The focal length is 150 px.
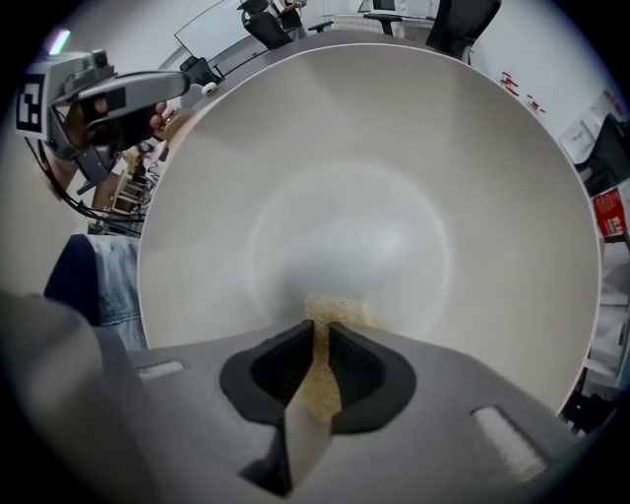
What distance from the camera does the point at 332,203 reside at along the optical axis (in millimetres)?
134

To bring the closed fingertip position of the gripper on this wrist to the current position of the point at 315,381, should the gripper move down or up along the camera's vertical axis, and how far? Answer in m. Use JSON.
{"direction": "down", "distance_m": 0.064}

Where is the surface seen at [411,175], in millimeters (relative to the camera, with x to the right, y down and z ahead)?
(88, -67, 120)

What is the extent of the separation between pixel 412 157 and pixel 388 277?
0.373 feet

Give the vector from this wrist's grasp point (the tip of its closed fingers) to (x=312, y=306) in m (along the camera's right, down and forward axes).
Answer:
(0.002, -0.003, 0.015)

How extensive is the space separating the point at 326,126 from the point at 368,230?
11.3 centimetres

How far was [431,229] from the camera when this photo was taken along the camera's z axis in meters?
0.11

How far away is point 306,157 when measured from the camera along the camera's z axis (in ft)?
0.47

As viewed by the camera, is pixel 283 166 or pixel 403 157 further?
pixel 283 166

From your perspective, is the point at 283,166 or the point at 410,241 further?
the point at 283,166

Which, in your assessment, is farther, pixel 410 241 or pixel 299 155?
pixel 299 155

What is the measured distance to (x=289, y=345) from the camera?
0.07 meters

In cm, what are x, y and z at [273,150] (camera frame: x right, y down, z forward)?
(-4.6, -10.0, 13.5)

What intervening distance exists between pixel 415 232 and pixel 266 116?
0.573ft

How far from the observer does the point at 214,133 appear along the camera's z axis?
4.19 inches

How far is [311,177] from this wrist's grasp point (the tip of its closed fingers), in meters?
0.13

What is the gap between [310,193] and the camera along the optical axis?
0.451ft

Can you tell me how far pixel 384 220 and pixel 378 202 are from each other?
1.8 cm

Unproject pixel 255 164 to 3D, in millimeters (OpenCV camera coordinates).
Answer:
(-64, -85, 136)

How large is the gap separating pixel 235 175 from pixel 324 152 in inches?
3.70

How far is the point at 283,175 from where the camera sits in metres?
0.14

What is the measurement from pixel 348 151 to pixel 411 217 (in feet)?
0.30

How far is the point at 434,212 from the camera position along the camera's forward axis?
0.11 meters

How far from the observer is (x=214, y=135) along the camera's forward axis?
107 mm

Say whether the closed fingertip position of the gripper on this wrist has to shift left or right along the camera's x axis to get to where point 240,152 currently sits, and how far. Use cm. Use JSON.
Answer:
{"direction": "left", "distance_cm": 7.0}
